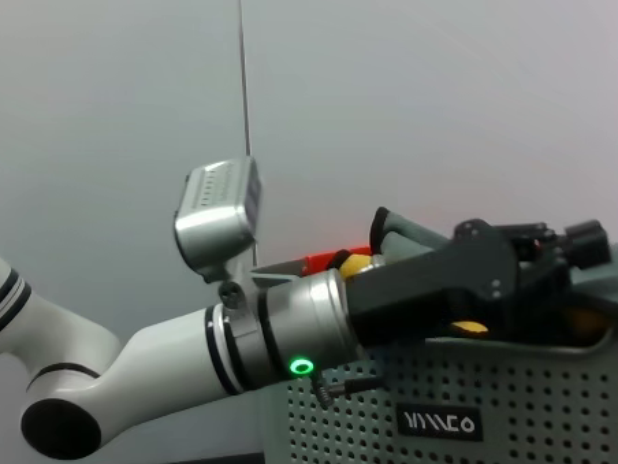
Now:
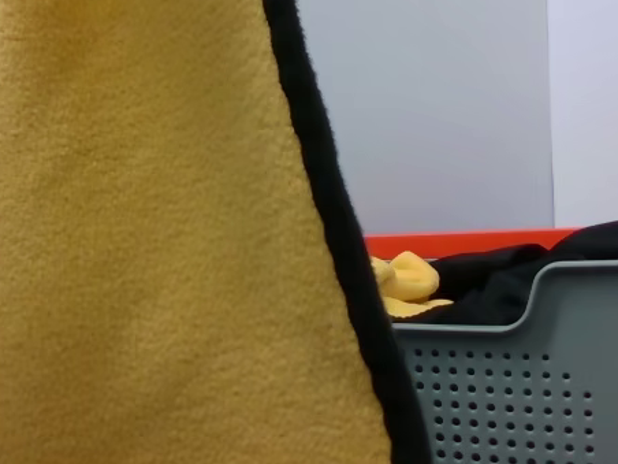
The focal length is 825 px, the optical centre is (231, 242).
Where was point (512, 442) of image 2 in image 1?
[586, 462]
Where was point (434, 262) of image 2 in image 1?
hidden
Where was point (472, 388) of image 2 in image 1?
[547, 406]
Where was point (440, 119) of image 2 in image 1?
[517, 129]
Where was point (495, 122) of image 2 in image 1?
[574, 132]
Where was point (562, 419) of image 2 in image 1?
out of view
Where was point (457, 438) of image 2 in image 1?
[530, 455]
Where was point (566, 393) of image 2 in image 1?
out of view
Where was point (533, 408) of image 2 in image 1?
[610, 430]
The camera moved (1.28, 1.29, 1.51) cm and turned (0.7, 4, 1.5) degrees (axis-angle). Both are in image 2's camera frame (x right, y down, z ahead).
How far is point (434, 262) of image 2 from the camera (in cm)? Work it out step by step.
In image 1: hidden, so can't triangulate
Depth ≈ 73.0 cm
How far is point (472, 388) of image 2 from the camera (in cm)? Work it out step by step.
In image 1: (547, 406)
Lens distortion: small
Corrected for the turn = (547, 406) rotated by (-0.7, -4, -1.5) degrees = (487, 405)
Shift in y = 405 − 388 = 17 px
Pixels from centre = 405 − 242 = 163 px
Depth = (focal length × move down − pixels from centre × move ahead) / shift = (825 × 1.29 − 163 × 1.51) / 17 = (1064.25 − 246.13) / 17 = 818.12 / 17 = 48.1 cm
